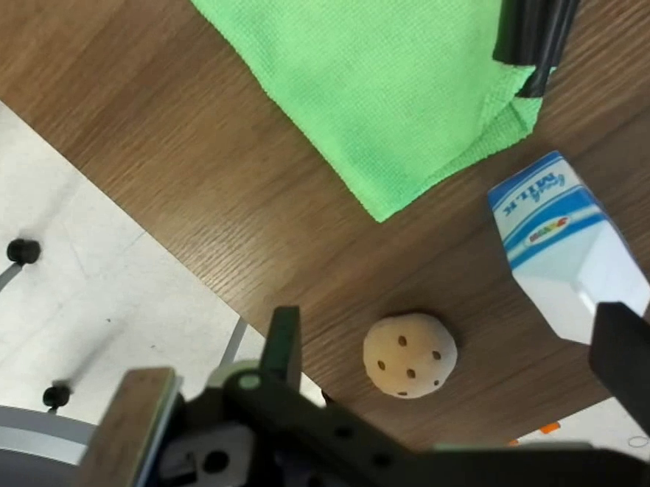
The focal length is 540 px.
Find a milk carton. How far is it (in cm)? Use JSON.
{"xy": [569, 247], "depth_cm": 19.2}
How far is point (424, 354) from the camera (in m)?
0.30
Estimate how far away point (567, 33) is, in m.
0.21
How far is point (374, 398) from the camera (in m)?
0.35
